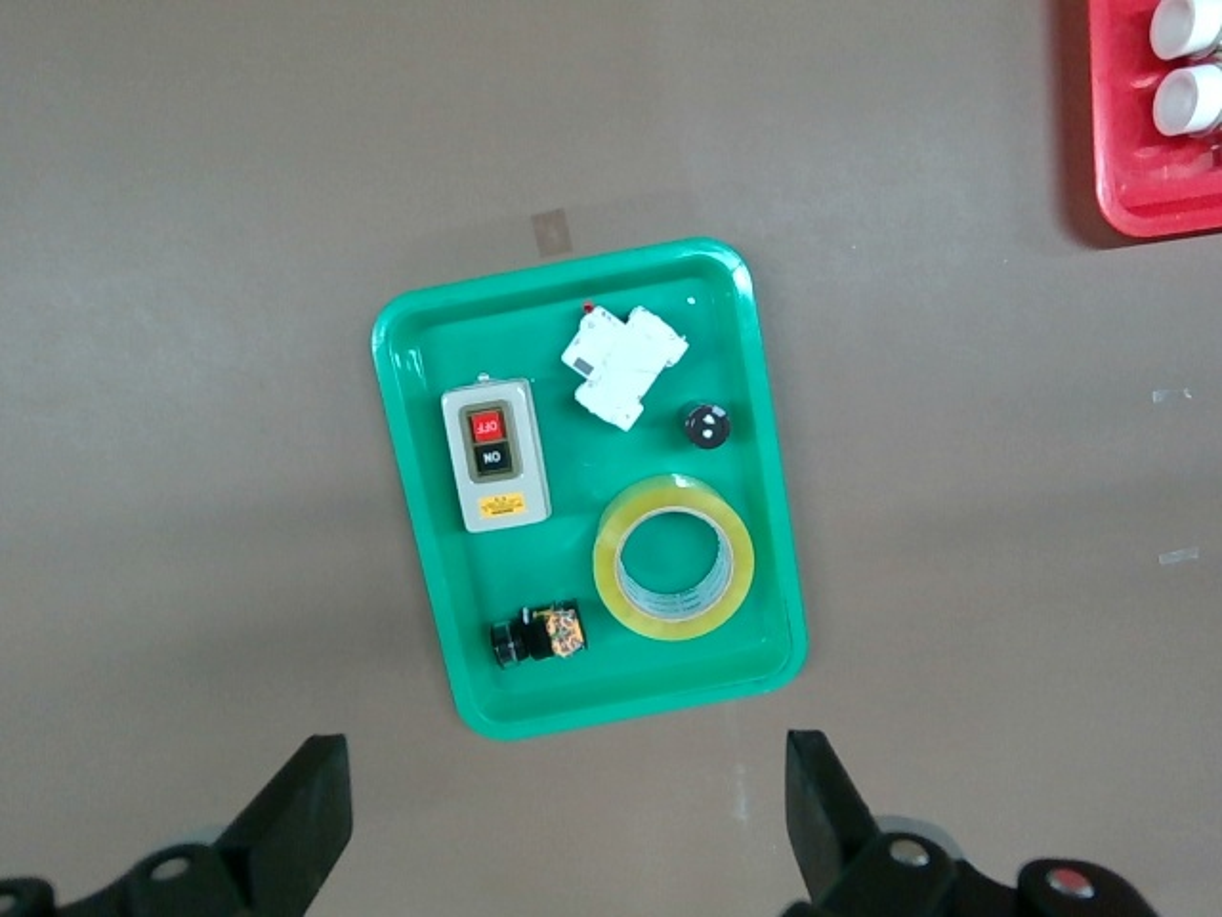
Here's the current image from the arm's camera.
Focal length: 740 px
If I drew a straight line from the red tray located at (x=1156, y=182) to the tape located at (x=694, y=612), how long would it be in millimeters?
454 millimeters
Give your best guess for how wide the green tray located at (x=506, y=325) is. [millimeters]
263 millimeters
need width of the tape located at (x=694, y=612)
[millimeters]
115 millimeters
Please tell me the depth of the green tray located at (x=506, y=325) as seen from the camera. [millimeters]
528 millimeters
